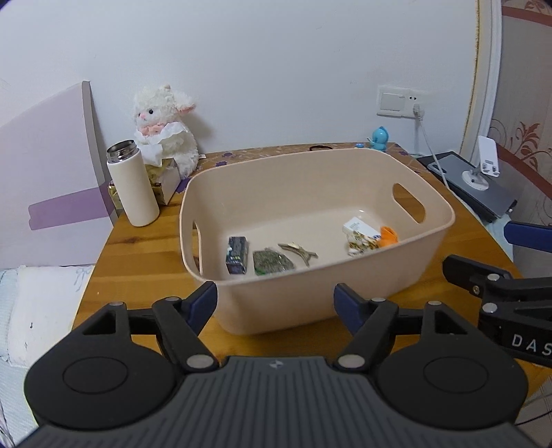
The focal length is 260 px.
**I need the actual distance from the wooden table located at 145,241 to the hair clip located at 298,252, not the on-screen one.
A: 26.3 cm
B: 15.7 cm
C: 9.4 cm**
A

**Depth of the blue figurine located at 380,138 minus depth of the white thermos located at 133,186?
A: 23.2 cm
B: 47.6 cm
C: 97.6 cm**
A

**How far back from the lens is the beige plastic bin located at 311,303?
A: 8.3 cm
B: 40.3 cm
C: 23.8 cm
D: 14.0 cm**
C

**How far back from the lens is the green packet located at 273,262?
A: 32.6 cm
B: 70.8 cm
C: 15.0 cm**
A

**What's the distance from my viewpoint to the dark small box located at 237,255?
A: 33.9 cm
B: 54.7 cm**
A

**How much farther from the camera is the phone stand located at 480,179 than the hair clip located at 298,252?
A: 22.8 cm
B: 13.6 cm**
A

